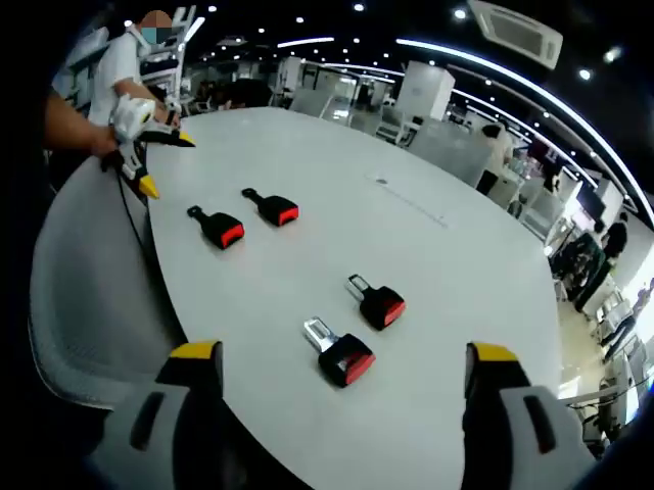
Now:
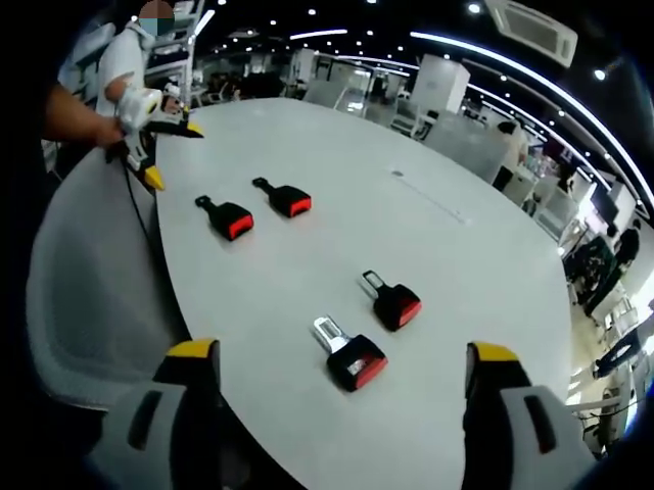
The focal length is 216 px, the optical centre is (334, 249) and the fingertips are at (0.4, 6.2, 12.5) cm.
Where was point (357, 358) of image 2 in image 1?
[345, 356]
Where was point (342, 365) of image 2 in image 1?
[333, 363]
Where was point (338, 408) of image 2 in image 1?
[331, 404]
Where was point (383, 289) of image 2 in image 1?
[368, 291]
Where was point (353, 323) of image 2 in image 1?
[341, 323]
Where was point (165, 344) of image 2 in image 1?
[163, 347]
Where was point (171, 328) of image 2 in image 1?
[168, 331]
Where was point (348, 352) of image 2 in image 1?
[337, 350]
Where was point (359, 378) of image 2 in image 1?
[349, 374]
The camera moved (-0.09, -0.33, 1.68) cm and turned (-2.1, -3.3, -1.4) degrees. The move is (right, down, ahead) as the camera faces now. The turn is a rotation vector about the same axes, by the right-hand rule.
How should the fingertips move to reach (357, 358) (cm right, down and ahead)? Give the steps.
Same point in image 1: (345, 356)
Lens distortion: too large to triangulate
Depth by eye ≈ 19.1 cm
Right of the camera ≈ 2.2 cm
Down from the camera ≈ 10.6 cm
Offset = (right, down, depth) - fingertips = (2.2, 10.6, 19.1) - (0.4, 6.2, 12.5) = (1.8, 4.4, 6.6) cm
Between the fingers? no
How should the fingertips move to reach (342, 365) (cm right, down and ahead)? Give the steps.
Same point in image 1: (333, 363)
Lens distortion: too large to triangulate
Depth by eye ≈ 18.7 cm
Right of the camera ≈ 0.8 cm
Down from the camera ≈ 11.2 cm
Offset = (right, down, depth) - fingertips = (0.8, 11.2, 18.7) - (0.4, 6.2, 12.5) = (0.4, 5.0, 6.2) cm
Between the fingers? no
